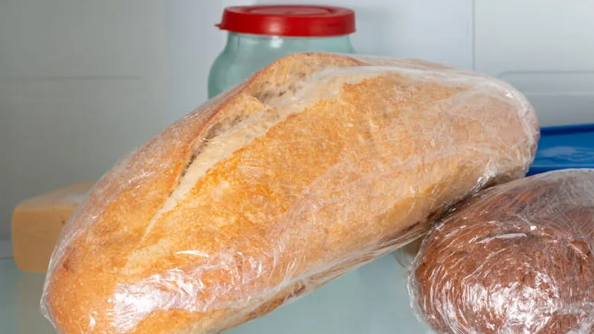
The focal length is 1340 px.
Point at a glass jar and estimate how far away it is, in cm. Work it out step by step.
Position in the image: (275, 38)
Opposite edges: (214, 62), (354, 13)
Span in pixels = √((354 − 214)² + (62 − 13)²) = 148 px
True span ≈ 10.1 cm
Distance = focal length × true span / span in pixels = 1340 × 10.1 / 148 = 91.4 cm
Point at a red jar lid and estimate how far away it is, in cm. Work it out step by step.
Position in the image: (288, 20)
Opposite edges: (216, 25), (355, 21)
Span in pixels = √((355 − 216)² + (25 − 21)²) = 139 px
True span ≈ 9.1 cm
Distance = focal length × true span / span in pixels = 1340 × 9.1 / 139 = 87.7 cm
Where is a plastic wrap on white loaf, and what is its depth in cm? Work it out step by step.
Position in the image: (276, 195)
Opposite edges: (43, 305), (512, 89)
Span in pixels = √((512 − 43)² + (305 − 89)²) = 516 px
True span ≈ 28.9 cm
Distance = focal length × true span / span in pixels = 1340 × 28.9 / 516 = 75.1 cm
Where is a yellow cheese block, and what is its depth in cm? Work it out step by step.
Position in the image: (42, 225)
Opposite edges: (16, 264), (81, 182)
Span in pixels = √((81 − 16)² + (264 − 182)²) = 105 px
True span ≈ 7.0 cm
Distance = focal length × true span / span in pixels = 1340 × 7.0 / 105 = 89.3 cm
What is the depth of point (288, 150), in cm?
75.2
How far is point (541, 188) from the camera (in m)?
0.776
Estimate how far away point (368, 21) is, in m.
0.979
